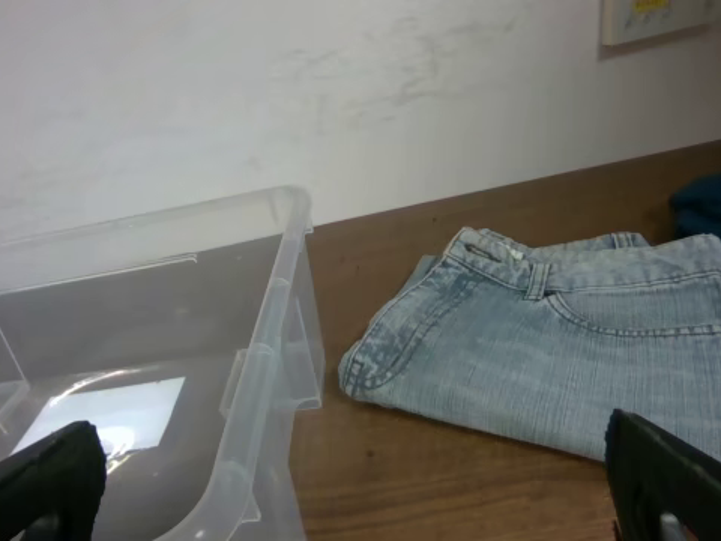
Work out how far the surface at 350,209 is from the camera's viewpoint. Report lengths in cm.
It's 62.8 cm away.
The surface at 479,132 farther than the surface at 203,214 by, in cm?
22.8 cm, approximately.
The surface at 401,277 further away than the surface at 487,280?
Yes
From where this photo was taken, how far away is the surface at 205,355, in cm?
42.2 cm or so.
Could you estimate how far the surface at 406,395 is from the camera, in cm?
The depth is 30.7 cm.
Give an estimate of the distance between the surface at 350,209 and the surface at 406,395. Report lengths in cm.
They're about 36.0 cm apart.
